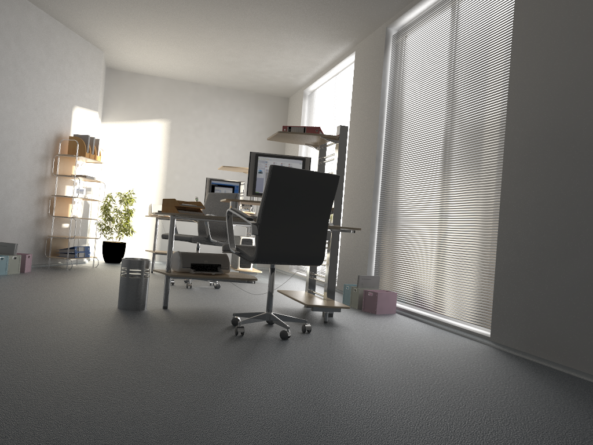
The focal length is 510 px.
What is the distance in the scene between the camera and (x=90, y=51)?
6943mm

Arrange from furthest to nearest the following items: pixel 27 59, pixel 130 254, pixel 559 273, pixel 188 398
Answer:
pixel 130 254
pixel 27 59
pixel 559 273
pixel 188 398

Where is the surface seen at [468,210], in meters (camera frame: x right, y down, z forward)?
(1.34, -0.09, 3.98)

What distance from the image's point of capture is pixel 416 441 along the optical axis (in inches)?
67.1

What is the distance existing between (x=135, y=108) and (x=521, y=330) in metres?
6.80

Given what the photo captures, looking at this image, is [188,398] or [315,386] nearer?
[188,398]

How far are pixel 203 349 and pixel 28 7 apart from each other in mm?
4957

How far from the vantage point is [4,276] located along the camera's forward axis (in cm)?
505

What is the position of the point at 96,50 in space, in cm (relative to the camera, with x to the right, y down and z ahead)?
(-276, -237, 709)

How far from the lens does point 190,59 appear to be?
7276mm

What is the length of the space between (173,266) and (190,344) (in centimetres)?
132

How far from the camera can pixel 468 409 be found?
6.80 ft

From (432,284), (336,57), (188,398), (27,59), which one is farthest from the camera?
(336,57)

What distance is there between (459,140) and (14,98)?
4687 mm

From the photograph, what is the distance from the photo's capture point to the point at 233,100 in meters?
8.64

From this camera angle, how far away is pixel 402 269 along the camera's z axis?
488 centimetres

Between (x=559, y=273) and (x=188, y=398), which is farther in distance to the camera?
(x=559, y=273)

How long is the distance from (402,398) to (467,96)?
2.79 metres

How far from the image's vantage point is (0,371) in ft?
6.82

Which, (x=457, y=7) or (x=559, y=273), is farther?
(x=457, y=7)

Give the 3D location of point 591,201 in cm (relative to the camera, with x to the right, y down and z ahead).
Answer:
(163, -12, 284)

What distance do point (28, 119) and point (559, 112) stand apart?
542cm

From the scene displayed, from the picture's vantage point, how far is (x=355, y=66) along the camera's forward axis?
6221mm
